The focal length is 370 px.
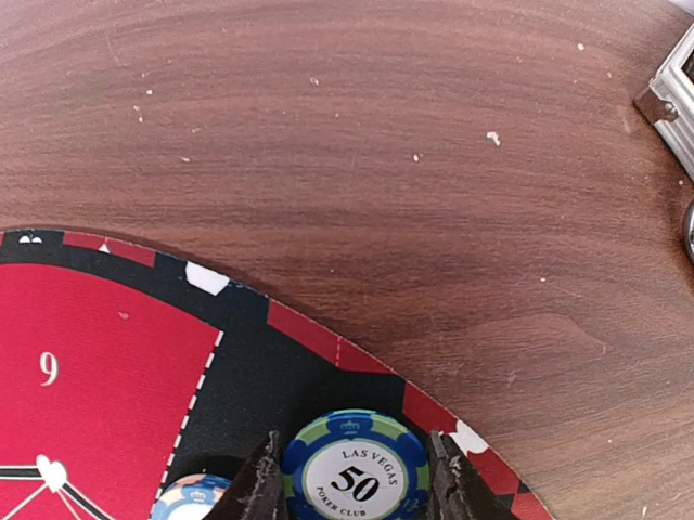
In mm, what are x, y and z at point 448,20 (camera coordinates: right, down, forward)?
(43, -105, 137)

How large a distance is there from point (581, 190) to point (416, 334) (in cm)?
8.6

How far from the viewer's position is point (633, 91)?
5.33 inches

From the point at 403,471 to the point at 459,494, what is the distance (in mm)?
21

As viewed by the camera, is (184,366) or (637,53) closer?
(184,366)

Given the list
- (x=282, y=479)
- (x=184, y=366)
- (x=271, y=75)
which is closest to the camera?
(x=282, y=479)

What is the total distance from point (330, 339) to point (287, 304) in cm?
1.7

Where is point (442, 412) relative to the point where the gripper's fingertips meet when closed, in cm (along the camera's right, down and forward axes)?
(2.6, -0.7, 1.1)

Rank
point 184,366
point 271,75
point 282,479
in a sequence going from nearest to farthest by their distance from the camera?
point 282,479, point 184,366, point 271,75

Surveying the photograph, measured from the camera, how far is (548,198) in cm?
12.1

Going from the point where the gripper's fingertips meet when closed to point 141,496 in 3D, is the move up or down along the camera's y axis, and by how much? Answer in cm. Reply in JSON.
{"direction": "down", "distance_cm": 2.8}

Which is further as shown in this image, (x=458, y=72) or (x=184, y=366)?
(x=458, y=72)

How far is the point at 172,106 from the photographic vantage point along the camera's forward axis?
0.12 m

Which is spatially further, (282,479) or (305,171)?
(305,171)

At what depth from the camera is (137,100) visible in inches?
4.88

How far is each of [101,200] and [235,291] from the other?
67 mm

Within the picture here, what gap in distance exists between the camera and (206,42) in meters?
0.13

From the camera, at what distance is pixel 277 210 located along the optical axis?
4.58 inches

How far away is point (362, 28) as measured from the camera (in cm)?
13.3

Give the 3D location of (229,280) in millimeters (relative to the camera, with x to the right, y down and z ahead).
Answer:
(-38, 7, 108)

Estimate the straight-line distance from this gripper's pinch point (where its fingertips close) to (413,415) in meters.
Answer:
0.02

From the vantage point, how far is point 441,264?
0.12 meters

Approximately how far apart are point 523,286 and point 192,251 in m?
0.11

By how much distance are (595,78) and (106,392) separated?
24.2 cm

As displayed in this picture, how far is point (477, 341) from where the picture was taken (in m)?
0.11

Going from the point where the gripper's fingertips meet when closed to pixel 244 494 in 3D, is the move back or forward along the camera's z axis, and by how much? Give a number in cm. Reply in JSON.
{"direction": "back", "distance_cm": 3.0}

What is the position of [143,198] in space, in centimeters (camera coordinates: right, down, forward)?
(-7.4, -2.1, 11.6)
